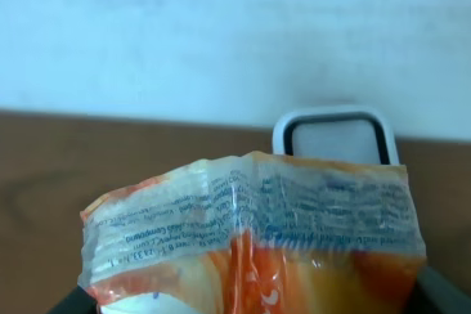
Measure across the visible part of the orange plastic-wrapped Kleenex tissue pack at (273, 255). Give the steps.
True size: about 5.9 cm
Opposite edges: (83, 254), (425, 257)
Size in pixels = sqrt((425 - 83)^2 + (257 - 254)^2) = 342 px
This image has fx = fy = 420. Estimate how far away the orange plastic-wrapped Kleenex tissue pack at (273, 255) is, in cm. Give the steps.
Distance from the camera = focal length * true size / size in pixels = 420 * 5.9 / 342 = 7.2 cm
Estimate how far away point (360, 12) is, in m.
0.297
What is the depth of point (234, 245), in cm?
6.7
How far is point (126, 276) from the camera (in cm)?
6.8
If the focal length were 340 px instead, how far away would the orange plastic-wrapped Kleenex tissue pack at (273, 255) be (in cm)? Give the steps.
Distance from the camera = focal length * true size / size in pixels = 340 * 5.9 / 342 = 5.9 cm
